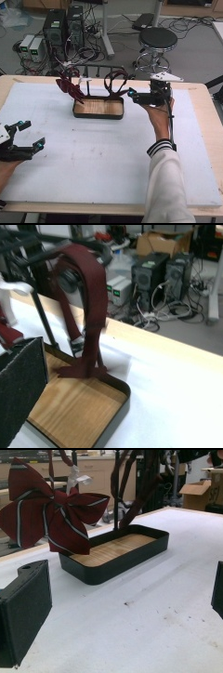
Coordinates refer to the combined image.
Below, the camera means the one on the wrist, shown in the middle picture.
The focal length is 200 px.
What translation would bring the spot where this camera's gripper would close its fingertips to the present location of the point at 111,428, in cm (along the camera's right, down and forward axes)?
(-1.3, 9.1, 10.1)

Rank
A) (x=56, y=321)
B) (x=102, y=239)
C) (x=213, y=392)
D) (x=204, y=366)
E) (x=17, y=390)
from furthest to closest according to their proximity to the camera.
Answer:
(x=102, y=239) > (x=56, y=321) > (x=204, y=366) > (x=213, y=392) > (x=17, y=390)

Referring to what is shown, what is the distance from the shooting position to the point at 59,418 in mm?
236

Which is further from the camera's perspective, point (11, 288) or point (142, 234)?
point (142, 234)

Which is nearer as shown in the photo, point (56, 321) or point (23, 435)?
point (23, 435)

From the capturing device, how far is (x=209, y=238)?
2.238 m

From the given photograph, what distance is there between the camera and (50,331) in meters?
0.287

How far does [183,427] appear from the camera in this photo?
22.5 centimetres

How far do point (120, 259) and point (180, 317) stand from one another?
4.536ft

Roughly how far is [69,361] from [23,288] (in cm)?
12.0

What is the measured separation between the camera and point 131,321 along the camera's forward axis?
4.957 feet

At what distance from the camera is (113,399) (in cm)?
24.8

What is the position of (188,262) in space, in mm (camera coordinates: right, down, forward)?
(579, -557, 1491)

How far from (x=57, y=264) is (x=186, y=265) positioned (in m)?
1.558

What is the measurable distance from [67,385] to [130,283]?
1501mm

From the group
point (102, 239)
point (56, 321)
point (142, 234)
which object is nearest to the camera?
point (56, 321)

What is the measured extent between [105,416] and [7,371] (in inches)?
7.39

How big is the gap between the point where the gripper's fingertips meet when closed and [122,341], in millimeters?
244

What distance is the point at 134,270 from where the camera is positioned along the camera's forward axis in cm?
146.0

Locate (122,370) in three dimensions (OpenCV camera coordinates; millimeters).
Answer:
(18, 50, 300)

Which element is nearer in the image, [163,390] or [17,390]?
[17,390]

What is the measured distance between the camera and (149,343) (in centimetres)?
36.6

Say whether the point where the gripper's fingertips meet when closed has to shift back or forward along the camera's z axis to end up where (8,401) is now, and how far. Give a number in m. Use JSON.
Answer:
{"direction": "back", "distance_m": 0.048}

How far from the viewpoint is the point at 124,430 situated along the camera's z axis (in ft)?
0.748

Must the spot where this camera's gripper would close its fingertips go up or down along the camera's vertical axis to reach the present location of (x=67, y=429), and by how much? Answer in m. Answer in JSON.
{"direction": "down", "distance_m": 0.097}

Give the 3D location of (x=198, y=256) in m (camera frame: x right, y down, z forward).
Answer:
(1.062, -0.981, 2.405)

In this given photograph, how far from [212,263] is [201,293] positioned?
86.1 centimetres
